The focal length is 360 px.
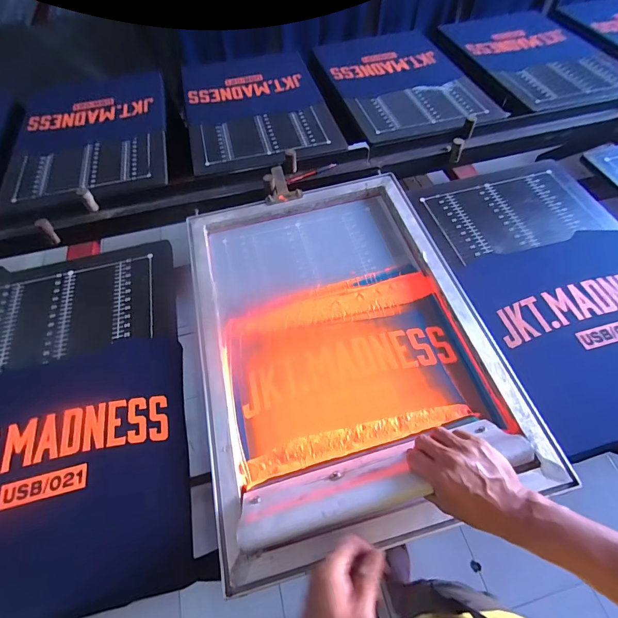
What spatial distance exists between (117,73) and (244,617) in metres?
2.151

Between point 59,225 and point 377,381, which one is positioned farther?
point 59,225

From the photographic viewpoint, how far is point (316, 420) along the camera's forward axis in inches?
21.82

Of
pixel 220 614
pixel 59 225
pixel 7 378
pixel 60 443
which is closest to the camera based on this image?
pixel 60 443

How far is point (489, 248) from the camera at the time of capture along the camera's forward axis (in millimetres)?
726

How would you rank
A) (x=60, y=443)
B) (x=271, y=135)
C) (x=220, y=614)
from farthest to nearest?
(x=220, y=614), (x=271, y=135), (x=60, y=443)

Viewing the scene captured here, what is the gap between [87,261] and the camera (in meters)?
0.750

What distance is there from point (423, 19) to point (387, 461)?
1980 mm

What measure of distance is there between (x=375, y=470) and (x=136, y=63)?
192.1 centimetres

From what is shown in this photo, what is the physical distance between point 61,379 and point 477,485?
0.648 meters

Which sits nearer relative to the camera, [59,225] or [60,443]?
[60,443]

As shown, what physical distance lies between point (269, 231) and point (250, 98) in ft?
1.748

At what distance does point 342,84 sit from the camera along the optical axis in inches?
42.06

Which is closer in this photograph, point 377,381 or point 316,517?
point 316,517

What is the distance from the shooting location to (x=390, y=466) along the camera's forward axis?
1.461 feet

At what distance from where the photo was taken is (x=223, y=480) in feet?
1.622

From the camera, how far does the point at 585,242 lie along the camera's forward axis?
0.722m

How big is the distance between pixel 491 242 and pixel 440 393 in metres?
0.356

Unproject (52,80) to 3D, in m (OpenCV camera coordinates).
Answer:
(-1.093, -0.974, 1.543)

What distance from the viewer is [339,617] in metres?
0.325

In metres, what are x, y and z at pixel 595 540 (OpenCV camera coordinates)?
(0.264, 0.213, 0.334)

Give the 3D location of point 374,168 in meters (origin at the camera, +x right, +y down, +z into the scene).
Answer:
(0.154, -0.329, 0.848)

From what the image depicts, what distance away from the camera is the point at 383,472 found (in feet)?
1.436
